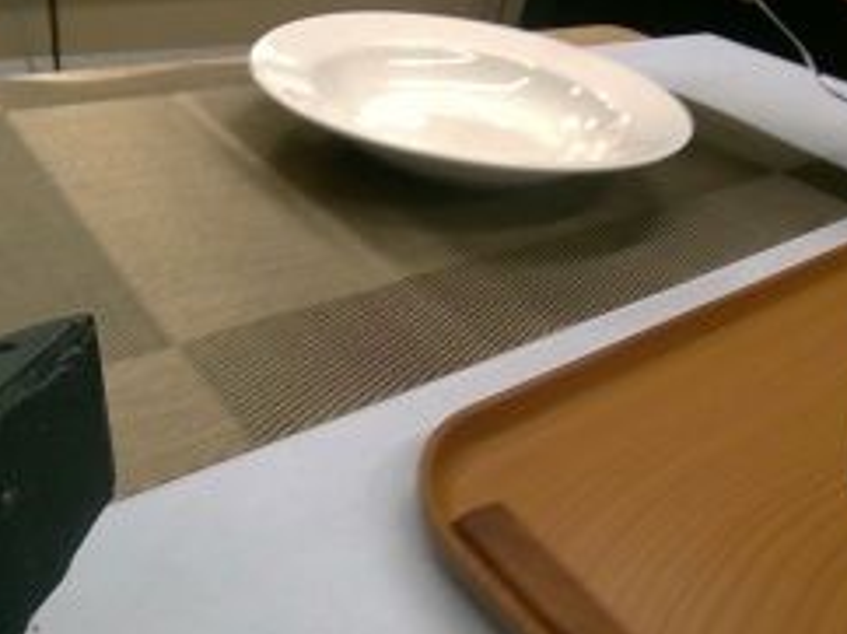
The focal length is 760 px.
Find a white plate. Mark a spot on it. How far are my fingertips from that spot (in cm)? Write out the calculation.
Where the fingertips would meet: pixel (470, 343), depth ≈ 11.2 cm
White plate: pixel (481, 103), depth ≈ 42.6 cm
Forward = object depth - fingertip depth = 42.6 - 11.2 = 31.4 cm
Right of the fingertips ≈ 3.4 cm
Down from the fingertips ≈ -12.9 cm
Total distance = √(forward² + right² + down²) = √(31.4² + 3.4² + (-12.9)²) = 34.1 cm
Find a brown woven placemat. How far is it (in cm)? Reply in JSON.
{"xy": [295, 281], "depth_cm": 27.1}
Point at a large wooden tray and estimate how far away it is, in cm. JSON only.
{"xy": [663, 460], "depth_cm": 21.5}
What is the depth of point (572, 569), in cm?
18.1
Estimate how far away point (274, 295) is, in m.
0.263
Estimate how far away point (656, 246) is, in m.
0.333
